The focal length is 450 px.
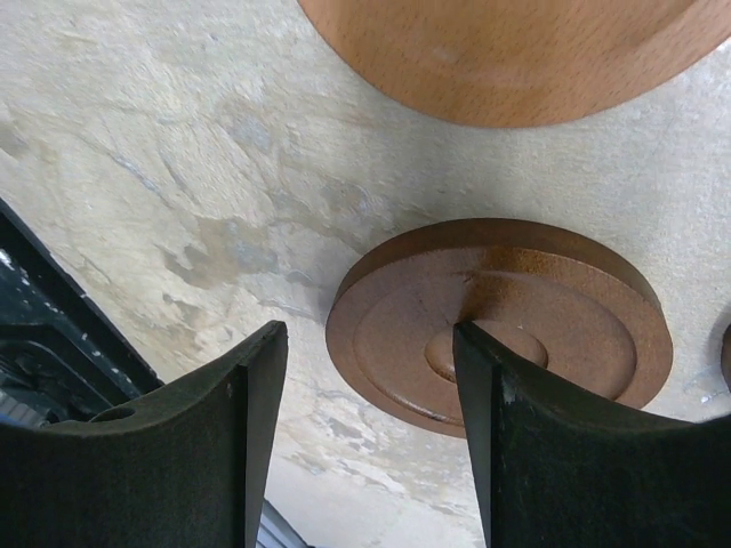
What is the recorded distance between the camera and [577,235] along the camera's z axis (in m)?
0.116

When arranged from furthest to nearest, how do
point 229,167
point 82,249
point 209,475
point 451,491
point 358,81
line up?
point 451,491 → point 82,249 → point 229,167 → point 358,81 → point 209,475

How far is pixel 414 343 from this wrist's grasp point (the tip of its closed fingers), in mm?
16

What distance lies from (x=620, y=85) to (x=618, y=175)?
25 millimetres

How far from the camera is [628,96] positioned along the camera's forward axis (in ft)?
0.279

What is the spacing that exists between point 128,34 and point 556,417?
120 mm

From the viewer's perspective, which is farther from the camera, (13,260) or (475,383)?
(13,260)

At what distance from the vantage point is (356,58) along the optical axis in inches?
3.55

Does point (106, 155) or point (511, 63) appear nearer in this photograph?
point (511, 63)

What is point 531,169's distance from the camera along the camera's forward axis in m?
0.106

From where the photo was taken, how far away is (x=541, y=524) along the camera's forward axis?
2.97 inches

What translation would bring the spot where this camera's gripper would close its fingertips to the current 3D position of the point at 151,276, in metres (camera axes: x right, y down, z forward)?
(-0.084, -0.017, 0.021)

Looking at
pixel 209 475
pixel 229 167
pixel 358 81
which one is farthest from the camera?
pixel 229 167

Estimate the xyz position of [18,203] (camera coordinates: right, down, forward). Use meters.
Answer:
(-0.124, -0.027, 0.155)

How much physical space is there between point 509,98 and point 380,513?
31.7 centimetres

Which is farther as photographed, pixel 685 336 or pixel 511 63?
pixel 685 336

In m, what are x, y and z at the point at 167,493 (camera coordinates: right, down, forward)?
(-0.030, 0.031, 0.065)

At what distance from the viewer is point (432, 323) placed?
0.142m

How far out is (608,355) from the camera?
136 millimetres

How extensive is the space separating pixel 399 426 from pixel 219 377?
142mm

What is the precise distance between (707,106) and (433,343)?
0.095m

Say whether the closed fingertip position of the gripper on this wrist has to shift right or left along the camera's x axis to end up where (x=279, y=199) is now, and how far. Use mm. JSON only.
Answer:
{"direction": "left", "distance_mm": 26}

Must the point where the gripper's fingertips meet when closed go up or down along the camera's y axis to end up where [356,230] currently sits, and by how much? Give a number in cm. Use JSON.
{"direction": "up", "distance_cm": 3.0}

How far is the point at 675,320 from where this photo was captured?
0.132 metres

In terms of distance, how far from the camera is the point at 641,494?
0.051m

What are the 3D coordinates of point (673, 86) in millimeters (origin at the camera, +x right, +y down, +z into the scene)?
(59, -38, 87)

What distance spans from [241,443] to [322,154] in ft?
0.237
